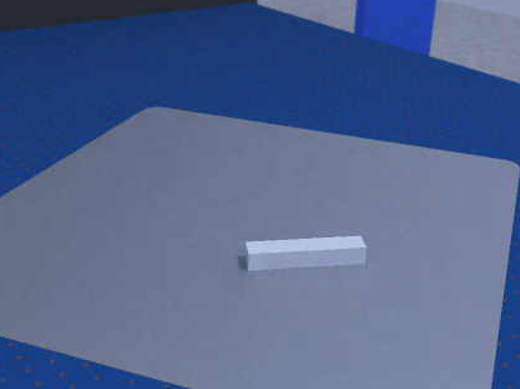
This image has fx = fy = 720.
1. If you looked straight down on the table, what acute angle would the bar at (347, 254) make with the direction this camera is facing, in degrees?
82
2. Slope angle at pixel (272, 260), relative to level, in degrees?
90
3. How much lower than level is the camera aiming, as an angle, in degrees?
26
